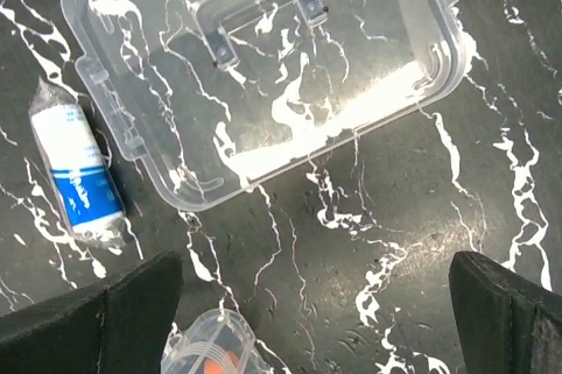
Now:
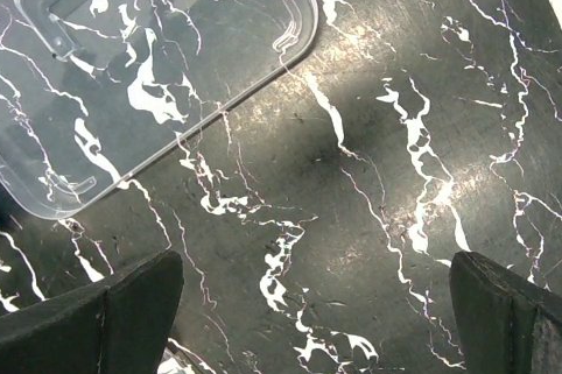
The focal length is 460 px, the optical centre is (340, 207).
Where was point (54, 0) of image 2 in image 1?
[225, 16]
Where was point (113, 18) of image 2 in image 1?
[274, 39]
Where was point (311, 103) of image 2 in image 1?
[436, 140]
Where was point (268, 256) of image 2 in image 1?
[369, 273]
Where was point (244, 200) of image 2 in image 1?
[357, 218]
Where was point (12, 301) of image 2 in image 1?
hidden
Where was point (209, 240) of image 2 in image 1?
[318, 251]
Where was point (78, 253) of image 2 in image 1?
[190, 246]
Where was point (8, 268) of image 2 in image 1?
[119, 251]
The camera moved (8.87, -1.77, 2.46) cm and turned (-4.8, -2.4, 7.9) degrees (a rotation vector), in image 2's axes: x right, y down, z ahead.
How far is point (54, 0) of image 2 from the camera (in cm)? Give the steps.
Same point in image 1: (225, 16)
Lens distortion: small
Without the rotation = (225, 16) rotated by (4.8, 2.4, -7.9) degrees = (213, -11)
Parallax in x = 213 − 54 = 159 px
Pixels from centre = 213 − 340 = -127 px
Depth = (focal length × move right − pixels from centre × move ahead) ÷ parallax = (460 × 8.87 − (-127) × 2.46) ÷ 159 = (4080.2 − (-312.42)) ÷ 159 = 4392.62 ÷ 159 = 27.6 cm
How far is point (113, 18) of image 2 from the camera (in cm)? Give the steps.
Same point in image 1: (274, 39)
Lens distortion: small
Without the rotation = (274, 39) rotated by (4.8, 2.4, -7.9) degrees = (266, 5)
Parallax in x = 266 − 113 = 153 px
Pixels from centre = 266 − 340 = -74 px
Depth = (focal length × move right − pixels from centre × move ahead) ÷ parallax = (460 × 8.87 − (-74) × 2.46) ÷ 153 = (4080.2 − (-182.04)) ÷ 153 = 4262.24 ÷ 153 = 27.9 cm
